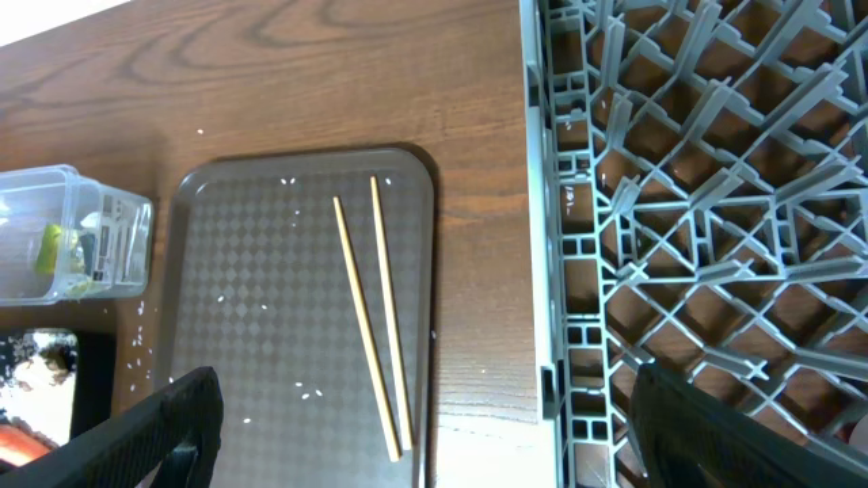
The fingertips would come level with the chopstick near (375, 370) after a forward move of 9.0in.
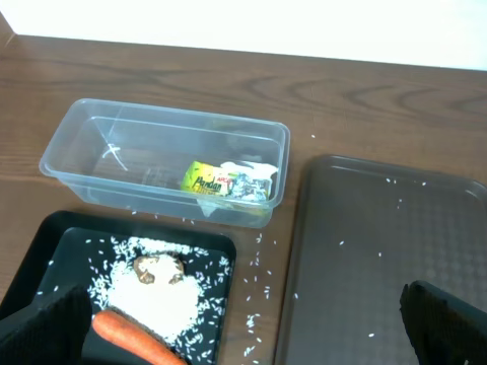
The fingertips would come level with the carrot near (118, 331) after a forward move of 8.0in.
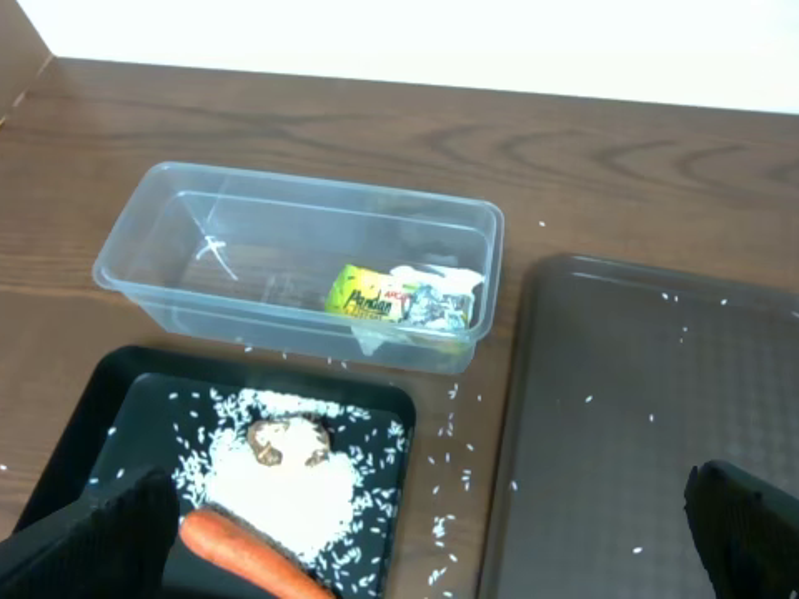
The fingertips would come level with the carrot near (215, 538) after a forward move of 8.1in.
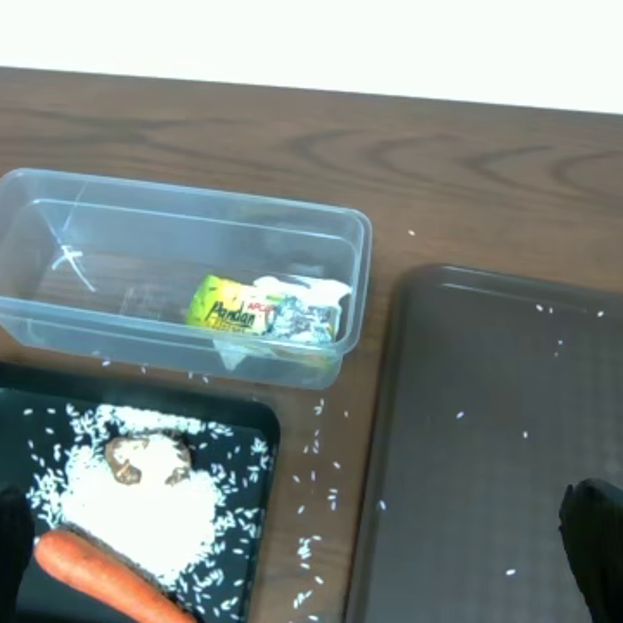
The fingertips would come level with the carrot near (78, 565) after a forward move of 8.0in.
